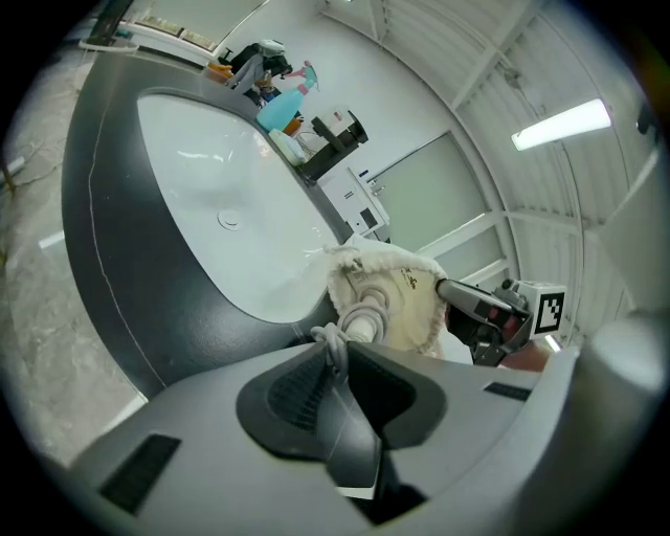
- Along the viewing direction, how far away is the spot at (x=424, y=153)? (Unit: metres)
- 2.02 metres.
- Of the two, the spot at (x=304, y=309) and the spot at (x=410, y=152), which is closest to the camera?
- The spot at (x=304, y=309).
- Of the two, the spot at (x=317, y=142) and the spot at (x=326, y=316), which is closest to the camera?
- The spot at (x=326, y=316).
